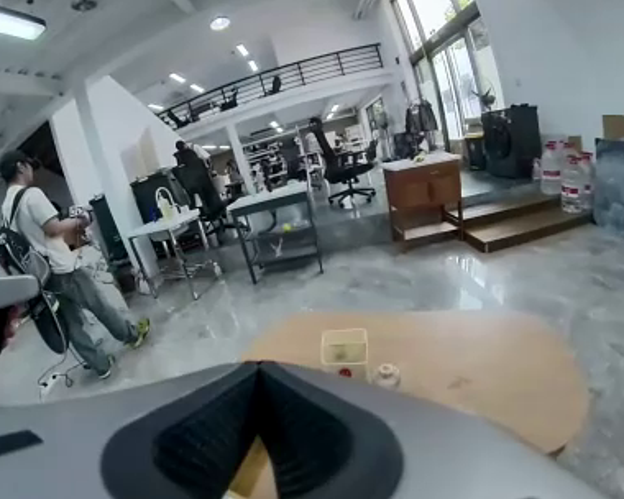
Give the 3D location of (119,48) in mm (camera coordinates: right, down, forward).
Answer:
(-1839, -2062, 1582)

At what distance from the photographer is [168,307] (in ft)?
6.955

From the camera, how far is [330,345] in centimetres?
66.2

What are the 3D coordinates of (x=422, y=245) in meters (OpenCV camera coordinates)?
(1.052, -0.034, 2.345)

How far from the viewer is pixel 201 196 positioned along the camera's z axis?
2.461 meters

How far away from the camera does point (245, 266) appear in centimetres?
264.7

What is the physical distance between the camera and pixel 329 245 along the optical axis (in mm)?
2590

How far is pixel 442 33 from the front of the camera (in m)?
3.922

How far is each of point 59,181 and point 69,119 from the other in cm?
192.5

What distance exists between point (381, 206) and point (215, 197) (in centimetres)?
181.3

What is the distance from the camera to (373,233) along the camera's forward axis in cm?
254.9

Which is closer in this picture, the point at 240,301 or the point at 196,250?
the point at 240,301

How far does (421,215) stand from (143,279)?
10.202 feet

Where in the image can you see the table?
(493, 381)

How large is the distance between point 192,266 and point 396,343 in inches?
87.59

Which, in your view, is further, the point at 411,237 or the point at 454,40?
the point at 454,40

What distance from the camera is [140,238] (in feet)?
7.782
